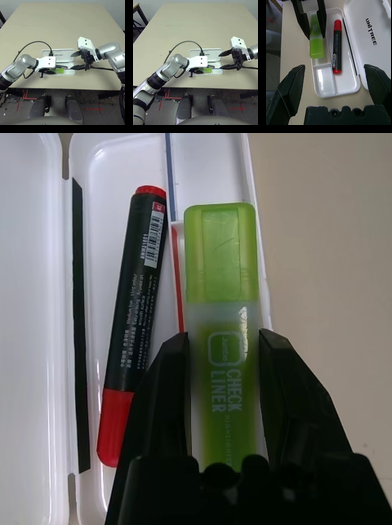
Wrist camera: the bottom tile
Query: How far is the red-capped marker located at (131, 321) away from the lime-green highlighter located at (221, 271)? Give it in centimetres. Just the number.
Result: 5.1
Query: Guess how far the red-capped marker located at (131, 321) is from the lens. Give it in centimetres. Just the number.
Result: 13.9
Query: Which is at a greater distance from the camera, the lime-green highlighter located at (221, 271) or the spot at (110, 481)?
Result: spot at (110, 481)
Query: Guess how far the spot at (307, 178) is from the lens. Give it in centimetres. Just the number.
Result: 15.6
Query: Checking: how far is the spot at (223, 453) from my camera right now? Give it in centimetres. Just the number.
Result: 10.7
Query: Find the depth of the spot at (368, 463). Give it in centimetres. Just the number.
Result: 6.2
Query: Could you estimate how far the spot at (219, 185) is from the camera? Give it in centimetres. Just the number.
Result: 15.9
